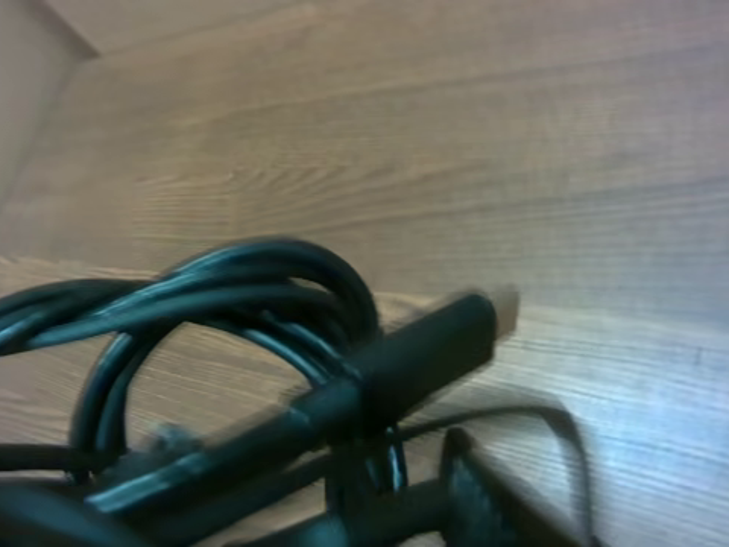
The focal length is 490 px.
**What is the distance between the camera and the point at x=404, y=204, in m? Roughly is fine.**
The depth is 0.42 m.

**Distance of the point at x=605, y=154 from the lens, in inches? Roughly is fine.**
The point at x=605, y=154 sits about 14 in away.

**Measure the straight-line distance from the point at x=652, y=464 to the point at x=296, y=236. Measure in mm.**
I get 309 mm.

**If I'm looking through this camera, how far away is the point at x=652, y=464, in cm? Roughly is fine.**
Its depth is about 28 cm.

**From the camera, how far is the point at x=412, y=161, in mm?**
434 mm, roughly.

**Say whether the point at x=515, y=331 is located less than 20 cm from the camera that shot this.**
No

